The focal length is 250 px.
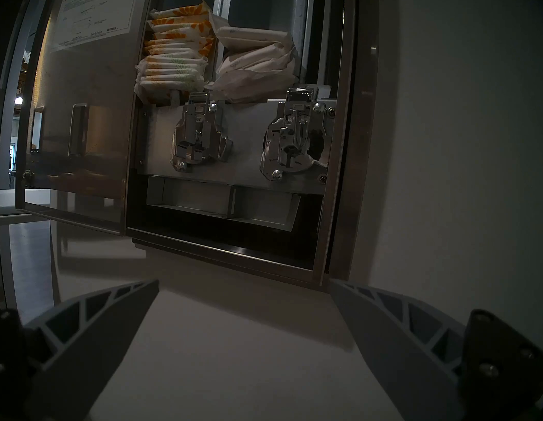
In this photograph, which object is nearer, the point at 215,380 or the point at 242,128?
the point at 242,128

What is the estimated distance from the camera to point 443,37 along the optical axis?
254 millimetres

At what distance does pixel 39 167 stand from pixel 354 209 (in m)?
0.546

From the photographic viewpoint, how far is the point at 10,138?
3.971ft

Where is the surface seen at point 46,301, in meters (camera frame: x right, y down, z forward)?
(-1.741, 0.715, 1.571)

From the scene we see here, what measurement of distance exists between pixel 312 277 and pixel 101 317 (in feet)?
0.725

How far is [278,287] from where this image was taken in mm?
332

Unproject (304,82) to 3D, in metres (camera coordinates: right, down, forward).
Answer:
(0.039, -0.145, 0.280)

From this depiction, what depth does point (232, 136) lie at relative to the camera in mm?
297

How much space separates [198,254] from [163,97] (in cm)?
22.1

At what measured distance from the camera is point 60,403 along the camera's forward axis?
45mm

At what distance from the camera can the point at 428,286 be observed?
279 mm

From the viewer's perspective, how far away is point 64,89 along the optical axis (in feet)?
1.190

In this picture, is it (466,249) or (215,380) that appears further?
(215,380)

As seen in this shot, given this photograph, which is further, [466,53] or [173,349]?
[173,349]

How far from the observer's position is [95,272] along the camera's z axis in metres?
0.440

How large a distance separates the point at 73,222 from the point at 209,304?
0.273 m

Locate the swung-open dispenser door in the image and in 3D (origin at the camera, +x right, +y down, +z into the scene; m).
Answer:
[86,112], at (-0.301, -0.164, 0.357)
